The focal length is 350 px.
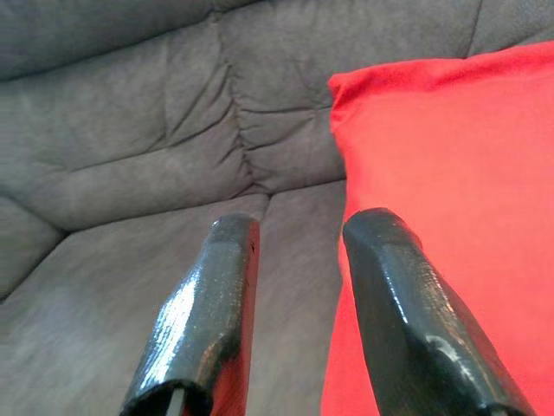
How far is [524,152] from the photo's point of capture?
34.9cm

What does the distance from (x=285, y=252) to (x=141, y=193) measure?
1.145 ft

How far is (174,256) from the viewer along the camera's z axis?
1.855 feet

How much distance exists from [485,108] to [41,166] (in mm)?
786

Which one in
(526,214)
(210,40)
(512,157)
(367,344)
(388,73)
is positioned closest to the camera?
(367,344)

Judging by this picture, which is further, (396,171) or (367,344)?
(396,171)

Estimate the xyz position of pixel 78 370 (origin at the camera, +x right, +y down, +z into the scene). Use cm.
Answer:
(-25.0, 20.2, 43.1)

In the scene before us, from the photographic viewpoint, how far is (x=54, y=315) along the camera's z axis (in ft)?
1.74

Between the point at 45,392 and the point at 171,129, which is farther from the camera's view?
the point at 171,129

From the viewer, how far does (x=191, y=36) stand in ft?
2.00

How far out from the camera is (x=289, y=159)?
631mm

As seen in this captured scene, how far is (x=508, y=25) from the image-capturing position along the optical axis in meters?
0.49

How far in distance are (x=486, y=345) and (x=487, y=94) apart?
48.6 centimetres

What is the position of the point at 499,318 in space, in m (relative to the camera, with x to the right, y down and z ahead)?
(0.145, 0.074, 0.234)

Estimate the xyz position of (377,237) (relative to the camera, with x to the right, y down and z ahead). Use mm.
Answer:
(22, 7, 79)

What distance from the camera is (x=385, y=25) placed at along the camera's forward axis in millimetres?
522

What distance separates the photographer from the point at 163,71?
24.58 inches

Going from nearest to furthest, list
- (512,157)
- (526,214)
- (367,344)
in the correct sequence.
(367,344), (526,214), (512,157)

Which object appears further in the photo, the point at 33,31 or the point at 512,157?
the point at 33,31

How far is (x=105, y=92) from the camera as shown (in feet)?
2.11

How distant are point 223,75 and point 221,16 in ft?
0.31

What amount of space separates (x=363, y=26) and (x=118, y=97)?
1.451 ft

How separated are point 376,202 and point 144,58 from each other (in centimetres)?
50.2
